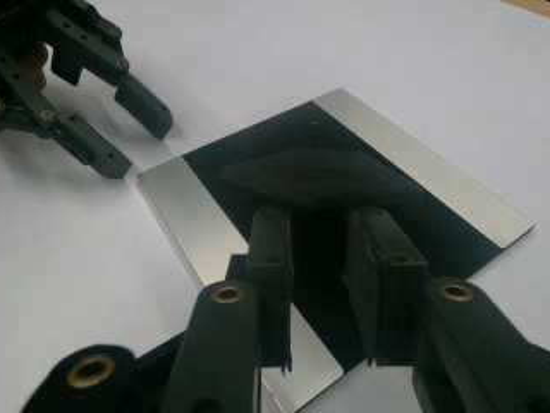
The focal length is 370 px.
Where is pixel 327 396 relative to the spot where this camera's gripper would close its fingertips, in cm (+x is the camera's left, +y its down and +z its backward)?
(-0.8, 6.6, -3.3)

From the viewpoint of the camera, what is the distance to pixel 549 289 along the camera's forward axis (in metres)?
0.169

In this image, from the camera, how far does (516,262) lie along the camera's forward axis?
0.588 ft

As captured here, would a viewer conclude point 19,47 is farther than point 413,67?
No

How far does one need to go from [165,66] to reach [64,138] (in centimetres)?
13.2

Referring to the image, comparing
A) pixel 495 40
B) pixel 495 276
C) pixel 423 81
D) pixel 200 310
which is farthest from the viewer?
pixel 495 40

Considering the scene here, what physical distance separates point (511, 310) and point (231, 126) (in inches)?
7.64

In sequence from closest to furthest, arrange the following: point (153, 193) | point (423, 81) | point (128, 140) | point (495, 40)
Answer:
point (153, 193)
point (128, 140)
point (423, 81)
point (495, 40)

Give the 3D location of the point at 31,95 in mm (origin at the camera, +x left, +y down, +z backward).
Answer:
(127, -58, -197)

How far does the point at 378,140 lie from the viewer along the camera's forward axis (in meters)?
0.240

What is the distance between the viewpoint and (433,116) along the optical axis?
0.255 meters

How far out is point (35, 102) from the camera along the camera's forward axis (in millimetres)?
197

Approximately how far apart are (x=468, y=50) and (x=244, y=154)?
8.71 inches

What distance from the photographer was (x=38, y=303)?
17.7 cm

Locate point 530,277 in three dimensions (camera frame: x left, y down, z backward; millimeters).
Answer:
(-122, 34, -174)

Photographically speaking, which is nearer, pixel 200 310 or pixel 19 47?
pixel 200 310

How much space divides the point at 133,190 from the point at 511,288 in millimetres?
207

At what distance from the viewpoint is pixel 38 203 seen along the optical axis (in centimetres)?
21.8

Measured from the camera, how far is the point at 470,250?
0.605ft

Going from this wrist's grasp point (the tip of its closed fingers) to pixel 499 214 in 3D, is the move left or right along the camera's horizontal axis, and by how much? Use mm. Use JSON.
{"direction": "right", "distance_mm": 110}

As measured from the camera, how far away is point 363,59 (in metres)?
0.308

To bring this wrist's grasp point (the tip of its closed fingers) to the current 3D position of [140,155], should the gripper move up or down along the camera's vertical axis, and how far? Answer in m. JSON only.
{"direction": "up", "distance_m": 0.041}

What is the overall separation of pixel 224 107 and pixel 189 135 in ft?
0.120

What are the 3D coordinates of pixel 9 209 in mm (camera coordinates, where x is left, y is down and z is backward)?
(152, 1, -216)

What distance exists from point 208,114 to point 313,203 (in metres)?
0.113

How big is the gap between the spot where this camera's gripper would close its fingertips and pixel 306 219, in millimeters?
87

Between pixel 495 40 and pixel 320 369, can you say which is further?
pixel 495 40
